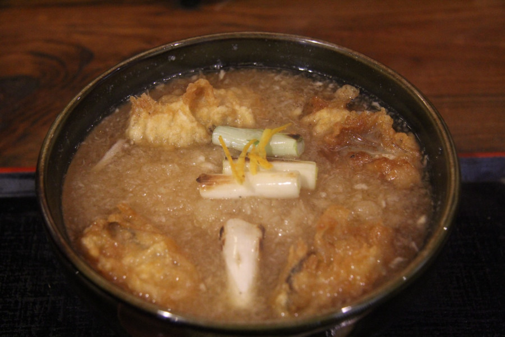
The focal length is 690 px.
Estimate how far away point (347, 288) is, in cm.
25.9
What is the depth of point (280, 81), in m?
0.353
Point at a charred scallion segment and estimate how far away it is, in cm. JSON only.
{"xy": [250, 186], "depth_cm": 29.0}
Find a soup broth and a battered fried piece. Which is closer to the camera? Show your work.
Soup broth: at (295, 232), depth ≈ 28.3 cm
Battered fried piece: at (188, 114), depth ≈ 31.5 cm
Depths: 28.3 < 31.5
Answer: soup broth
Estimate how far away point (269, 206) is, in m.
0.290
